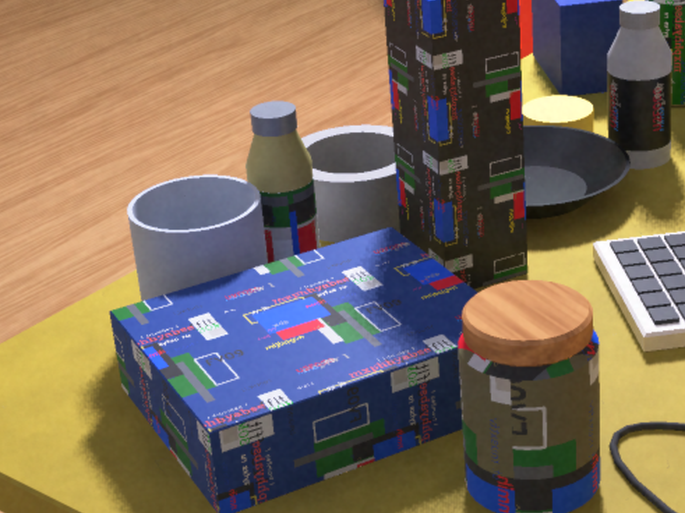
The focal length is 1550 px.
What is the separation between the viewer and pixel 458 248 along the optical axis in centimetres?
101.5

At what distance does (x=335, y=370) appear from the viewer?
85.2 centimetres

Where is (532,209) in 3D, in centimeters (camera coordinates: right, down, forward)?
(13.5, -3.3, 109.6)

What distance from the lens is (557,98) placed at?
1270mm

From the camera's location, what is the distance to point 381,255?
0.97 meters

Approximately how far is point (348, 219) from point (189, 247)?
0.17 metres

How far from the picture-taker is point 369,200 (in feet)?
3.60

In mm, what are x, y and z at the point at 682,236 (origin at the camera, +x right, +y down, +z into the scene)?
(230, -14, 1041)

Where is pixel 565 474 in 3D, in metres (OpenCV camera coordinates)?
(0.114, 0.111, 0.789)

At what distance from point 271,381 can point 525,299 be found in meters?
0.15

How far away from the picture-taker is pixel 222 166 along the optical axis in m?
2.85

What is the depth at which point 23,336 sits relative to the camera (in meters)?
1.03

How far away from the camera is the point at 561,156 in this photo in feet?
3.91

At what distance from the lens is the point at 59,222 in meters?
2.69
